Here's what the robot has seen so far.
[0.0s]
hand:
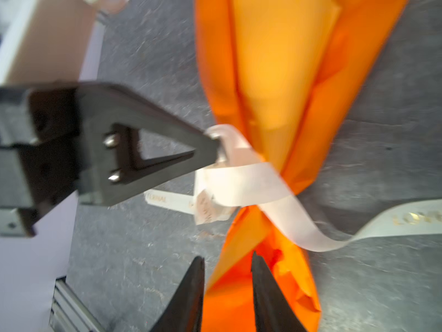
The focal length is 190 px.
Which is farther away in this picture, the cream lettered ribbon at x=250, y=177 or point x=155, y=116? cream lettered ribbon at x=250, y=177
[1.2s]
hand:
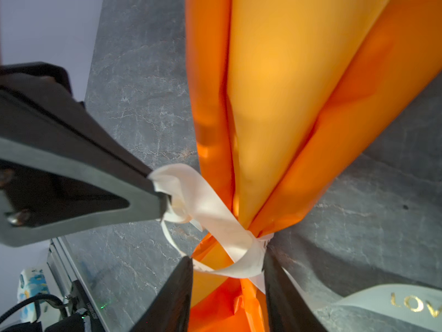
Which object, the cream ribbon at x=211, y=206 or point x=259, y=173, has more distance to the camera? point x=259, y=173
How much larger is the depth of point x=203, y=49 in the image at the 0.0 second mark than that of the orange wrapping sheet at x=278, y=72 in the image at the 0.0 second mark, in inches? 1.3
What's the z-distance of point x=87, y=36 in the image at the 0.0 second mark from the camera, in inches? 4.3
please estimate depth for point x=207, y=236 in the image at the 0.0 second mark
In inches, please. 10.8
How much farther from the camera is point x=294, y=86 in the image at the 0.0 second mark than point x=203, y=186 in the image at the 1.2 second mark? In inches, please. 1.9
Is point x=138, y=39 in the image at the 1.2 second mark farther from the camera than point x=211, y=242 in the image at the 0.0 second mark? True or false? True.
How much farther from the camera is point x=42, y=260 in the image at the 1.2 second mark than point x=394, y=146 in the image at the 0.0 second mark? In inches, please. 17.2
